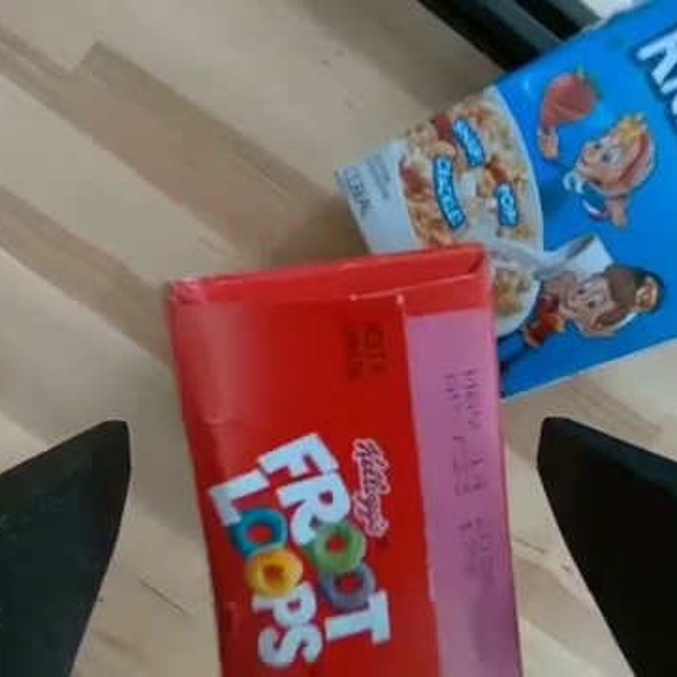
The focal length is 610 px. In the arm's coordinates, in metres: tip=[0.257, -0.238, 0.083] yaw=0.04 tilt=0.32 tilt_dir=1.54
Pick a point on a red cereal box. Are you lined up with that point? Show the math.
Red cereal box: at (350, 469)
Where the gripper would land: (343, 444)
Gap right in the image ≈ -0.003 m
Gap up in the image ≈ 0.003 m
Image right, in the arm's axes = (cos(yaw), sin(yaw)) = (cos(0.04), sin(0.04)) = (0.999, 0.040)
Image up, in the arm's axes = (-sin(yaw), cos(yaw)) = (-0.040, 0.999)
Move = gap right * image right + gap up * image up = -0.003 * (0.999, 0.040) + 0.003 * (-0.040, 0.999) = (-0.003, 0.003) m
New position = tip + move = (0.257, -0.238) + (-0.003, 0.003) = (0.254, -0.235) m
Distance to move = sqrt((-0.003)^2 + 0.003^2) = 0.004 m
Lined up (within 0.02 m)? 0.004 < 0.02, so yes
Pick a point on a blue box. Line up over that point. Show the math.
Blue box: at (649, 170)
Where the gripper would land: (343, 444)
Gap right in the image ≈ 0.075 m
Gap up in the image ≈ 0.057 m
Image right, in the arm's axes = (cos(yaw), sin(yaw)) = (cos(0.04), sin(0.04)) = (0.999, 0.040)
Image up, in the arm's axes = (-sin(yaw), cos(yaw)) = (-0.040, 0.999)
Move = gap right * image right + gap up * image up = 0.075 * (0.999, 0.040) + 0.057 * (-0.040, 0.999) = (0.073, 0.060) m
New position = tip + move = (0.257, -0.238) + (0.073, 0.060) = (0.330, -0.178) m
Distance to move = sqrt(0.073^2 + 0.060^2) = 0.094 m
Lined up already (within 0.02 m)? 0.094 >= 0.02, so no
